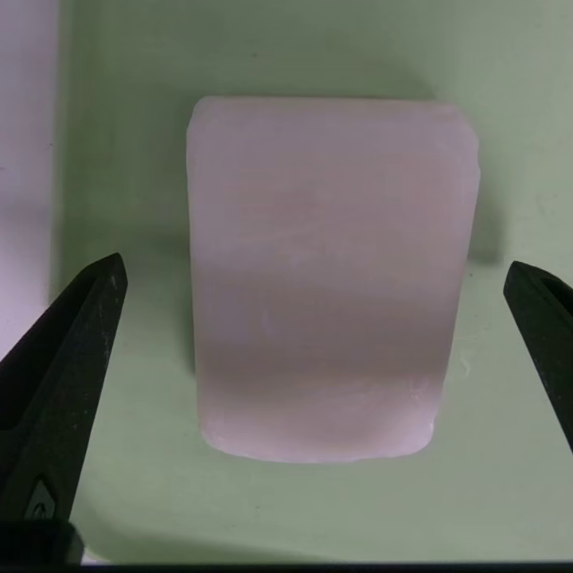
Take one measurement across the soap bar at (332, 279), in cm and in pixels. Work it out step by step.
Physical span ≈ 5.8 cm
Endpoints: (192, 279), (461, 279)
Span in pixels = 461 - 192 = 269 px
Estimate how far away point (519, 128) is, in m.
0.12
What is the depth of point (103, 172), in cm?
13.0
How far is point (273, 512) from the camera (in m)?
0.17
